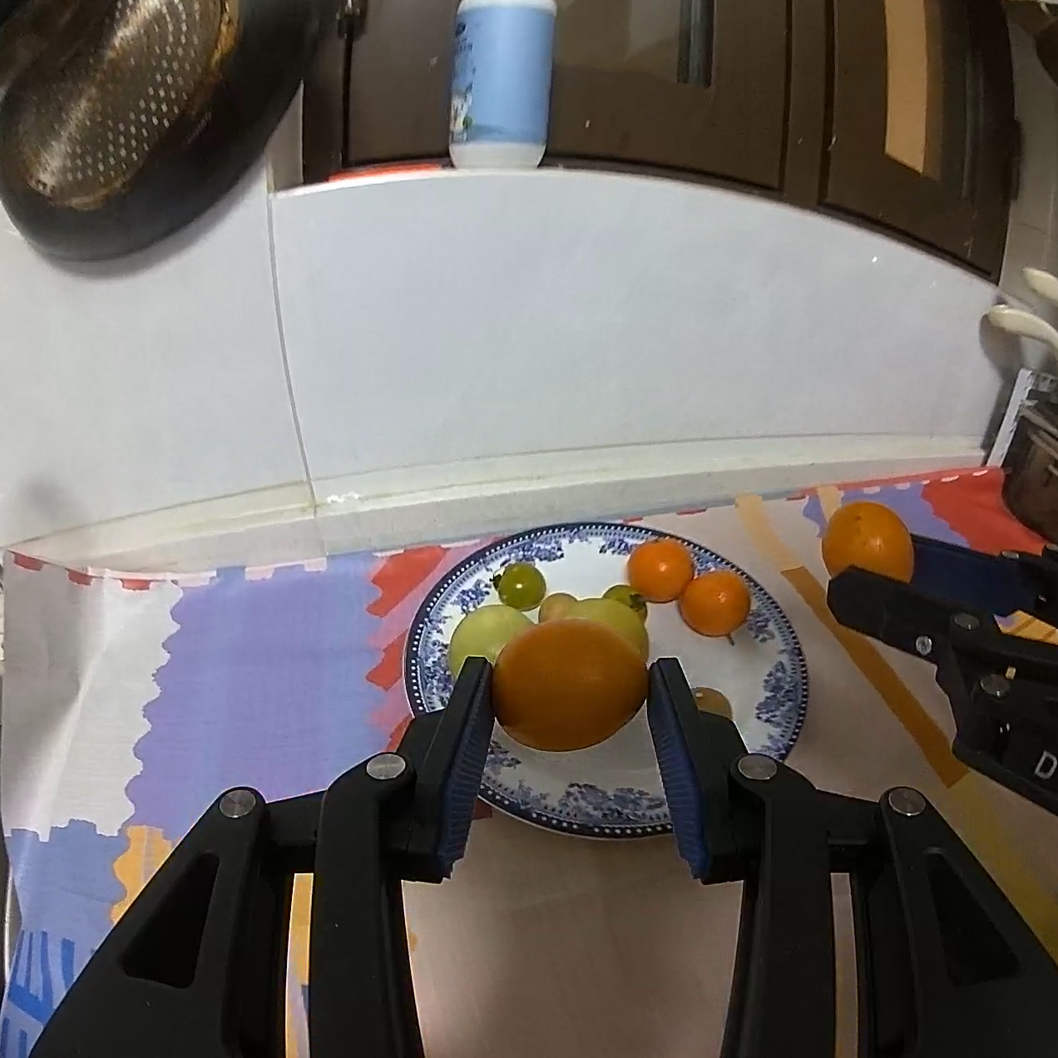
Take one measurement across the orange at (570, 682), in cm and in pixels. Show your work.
Physical span ≈ 3.1 cm
Edge pixels: (570, 618), (570, 751)
Span in pixels = 751 - 618 = 133 px
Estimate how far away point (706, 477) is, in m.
0.376
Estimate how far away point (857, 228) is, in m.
0.295
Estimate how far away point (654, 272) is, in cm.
28.6
